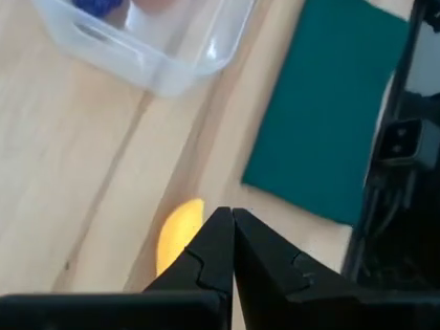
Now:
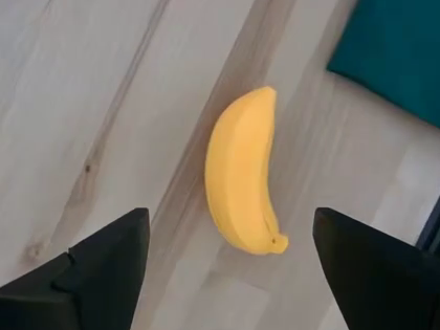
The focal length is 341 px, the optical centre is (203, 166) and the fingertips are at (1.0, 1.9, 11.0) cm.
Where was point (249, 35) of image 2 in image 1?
[184, 164]
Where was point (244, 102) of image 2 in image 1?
[182, 210]
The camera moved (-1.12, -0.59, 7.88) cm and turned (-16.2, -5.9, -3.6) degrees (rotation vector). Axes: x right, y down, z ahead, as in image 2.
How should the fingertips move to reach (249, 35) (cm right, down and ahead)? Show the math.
In image 1: (184, 164)
Lens distortion: small
Corrected for the turn = (184, 164) rotated by (16.2, 5.9, 3.6) degrees = (223, 65)
Disparity in y = 65 - 35 = 30 px
Pixels from centre = 65 - 166 = -101 px
Depth = (focal length * move down - pixels from centre * move ahead) / disparity = (341 * (-0.59) - (-101) * 7.88) / 30 = (-201.19 - (-795.88)) / 30 = 594.69 / 30 = 19.8 cm
Right of the camera = (x - centre x) * depth / focal length = (249 - 203) * 19.8 / 341 = 2.7 cm
Down from the camera = (y - centre y) * depth / focal length = (35 - 166) * 19.8 / 341 = -7.6 cm
Offset = (right, down, depth) - fingertips = (2.7, -7.6, 19.8) - (1.0, 1.9, 11.0) = (1.7, -9.5, 8.8) cm
Between the fingers? no
